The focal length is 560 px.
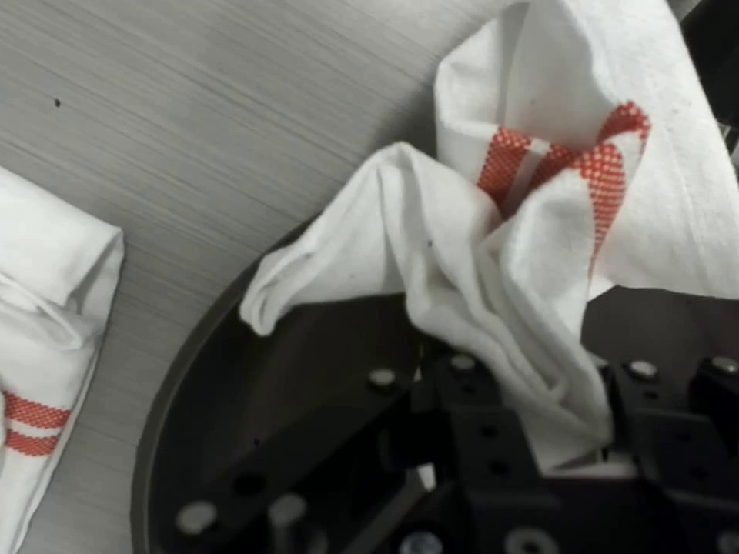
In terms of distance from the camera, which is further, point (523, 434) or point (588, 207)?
point (588, 207)

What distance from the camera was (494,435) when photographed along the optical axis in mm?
98

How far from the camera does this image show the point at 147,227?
237 mm

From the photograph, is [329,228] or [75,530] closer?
[329,228]

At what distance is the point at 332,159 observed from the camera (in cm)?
23.1

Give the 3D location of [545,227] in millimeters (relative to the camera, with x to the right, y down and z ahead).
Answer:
(40, -11, 127)

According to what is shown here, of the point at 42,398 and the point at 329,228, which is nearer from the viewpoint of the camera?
the point at 329,228

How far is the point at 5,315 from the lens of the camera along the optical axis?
22.8 centimetres

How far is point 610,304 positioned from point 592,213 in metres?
0.13

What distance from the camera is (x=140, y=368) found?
256 mm

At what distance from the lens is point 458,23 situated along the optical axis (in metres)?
0.22

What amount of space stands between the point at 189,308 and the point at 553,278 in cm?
17.0

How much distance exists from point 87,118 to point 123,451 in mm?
152

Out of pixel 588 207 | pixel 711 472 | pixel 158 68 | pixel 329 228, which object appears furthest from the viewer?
pixel 158 68

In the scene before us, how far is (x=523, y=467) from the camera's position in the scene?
88mm

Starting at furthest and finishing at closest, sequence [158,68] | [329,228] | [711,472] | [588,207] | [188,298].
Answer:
[188,298], [158,68], [329,228], [588,207], [711,472]

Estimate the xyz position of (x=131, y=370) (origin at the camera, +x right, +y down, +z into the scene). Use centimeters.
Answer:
(-10.8, 4.2, 25.7)

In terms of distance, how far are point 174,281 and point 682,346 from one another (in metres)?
0.22

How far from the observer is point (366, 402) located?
0.12 metres

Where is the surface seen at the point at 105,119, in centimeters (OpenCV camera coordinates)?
(-10.3, -6.2, 22.3)

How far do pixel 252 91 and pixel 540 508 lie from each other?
0.19 metres

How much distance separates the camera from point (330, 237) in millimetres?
153

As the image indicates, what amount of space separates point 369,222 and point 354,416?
59 millimetres
